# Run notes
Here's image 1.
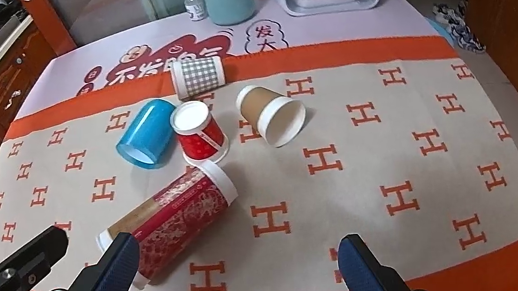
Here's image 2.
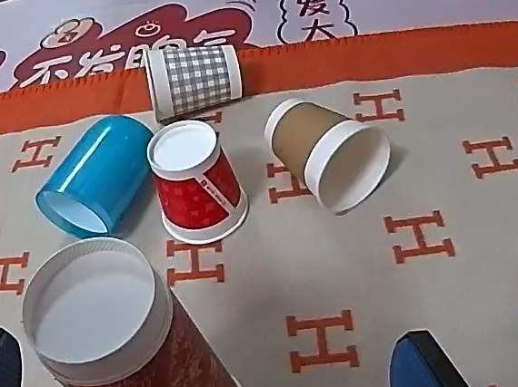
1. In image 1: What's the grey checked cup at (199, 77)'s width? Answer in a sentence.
The estimated width of the grey checked cup at (199, 77) is 9.2 centimeters.
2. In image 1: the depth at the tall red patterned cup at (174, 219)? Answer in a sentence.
The distance between the lens and the tall red patterned cup at (174, 219) is 31.9 centimeters.
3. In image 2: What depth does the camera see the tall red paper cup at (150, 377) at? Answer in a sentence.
The tall red paper cup at (150, 377) is at a depth of 23.5 centimeters.
